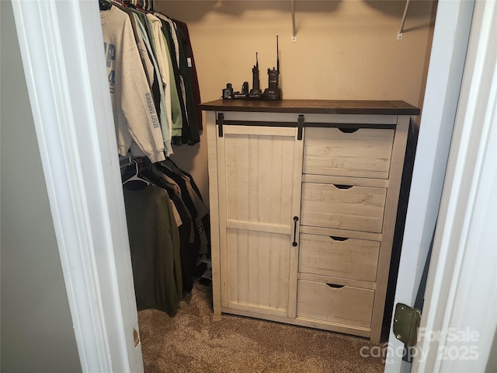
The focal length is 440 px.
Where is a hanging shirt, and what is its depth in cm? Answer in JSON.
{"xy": [130, 88], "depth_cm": 187.9}
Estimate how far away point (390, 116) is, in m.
1.92
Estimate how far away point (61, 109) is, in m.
1.03
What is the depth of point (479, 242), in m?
0.95
